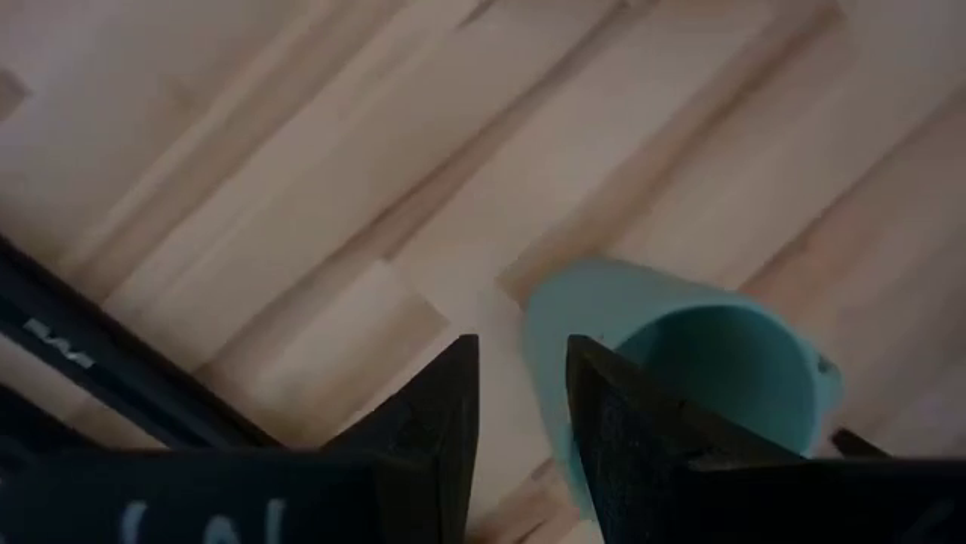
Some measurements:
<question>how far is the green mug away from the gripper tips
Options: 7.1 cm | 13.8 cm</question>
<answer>13.8 cm</answer>
